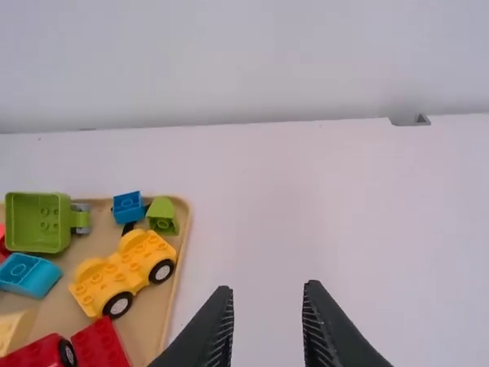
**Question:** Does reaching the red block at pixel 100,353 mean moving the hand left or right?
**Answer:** Left.

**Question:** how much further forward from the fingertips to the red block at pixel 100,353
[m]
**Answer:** 0.10 m.

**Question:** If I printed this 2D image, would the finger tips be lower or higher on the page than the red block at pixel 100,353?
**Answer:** Higher.

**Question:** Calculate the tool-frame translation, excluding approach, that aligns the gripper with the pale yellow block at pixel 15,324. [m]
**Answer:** 0.23 m left; 0.16 m down.

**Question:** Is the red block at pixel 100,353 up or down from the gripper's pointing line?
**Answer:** Down.

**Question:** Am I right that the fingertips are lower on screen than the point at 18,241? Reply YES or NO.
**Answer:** YES.

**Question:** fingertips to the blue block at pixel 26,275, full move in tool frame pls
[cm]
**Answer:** 23 cm left; 14 cm down; 17 cm forward.

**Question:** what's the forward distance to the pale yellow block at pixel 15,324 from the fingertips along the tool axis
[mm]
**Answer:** 127 mm.

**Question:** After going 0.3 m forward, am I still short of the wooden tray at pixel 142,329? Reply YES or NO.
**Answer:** NO.

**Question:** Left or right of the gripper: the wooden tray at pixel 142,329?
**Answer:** Left.

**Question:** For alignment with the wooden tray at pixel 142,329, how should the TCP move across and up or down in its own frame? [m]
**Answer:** 0.12 m left; 0.17 m down.

